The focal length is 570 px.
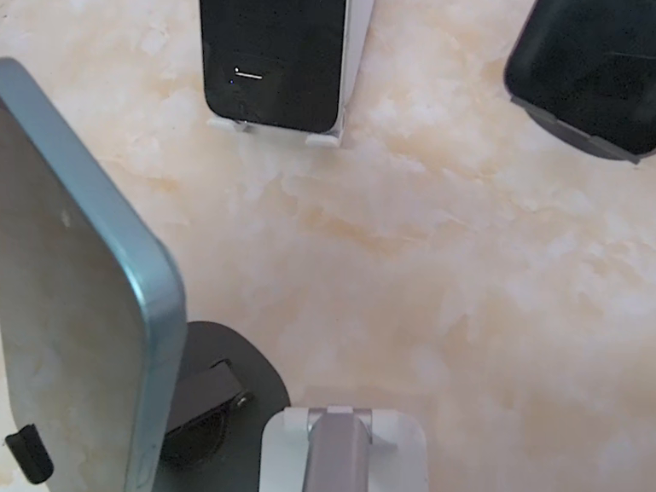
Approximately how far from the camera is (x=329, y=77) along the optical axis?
26.6cm

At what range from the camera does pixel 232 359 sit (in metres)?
0.253

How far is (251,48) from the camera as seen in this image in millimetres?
267

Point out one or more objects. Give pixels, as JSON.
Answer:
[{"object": "white folding phone stand", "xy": [343, 471]}]

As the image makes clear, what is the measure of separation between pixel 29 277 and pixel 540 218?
0.216 meters

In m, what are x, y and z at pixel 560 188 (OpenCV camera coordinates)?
(0.108, -0.025, 0.272)

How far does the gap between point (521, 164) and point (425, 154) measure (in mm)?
46

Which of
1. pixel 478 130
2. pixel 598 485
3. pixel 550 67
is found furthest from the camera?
pixel 478 130

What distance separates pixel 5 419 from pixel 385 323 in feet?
0.574

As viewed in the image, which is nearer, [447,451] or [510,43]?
[447,451]

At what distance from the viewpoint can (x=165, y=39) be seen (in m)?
0.333

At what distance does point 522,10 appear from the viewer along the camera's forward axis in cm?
31.5

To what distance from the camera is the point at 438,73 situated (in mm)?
305

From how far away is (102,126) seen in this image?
1.024 feet

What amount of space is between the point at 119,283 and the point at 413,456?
0.171 meters

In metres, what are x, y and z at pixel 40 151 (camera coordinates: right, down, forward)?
(-0.050, -0.015, 0.099)

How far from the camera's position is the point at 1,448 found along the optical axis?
0.248 meters

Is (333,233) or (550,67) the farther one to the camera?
(333,233)
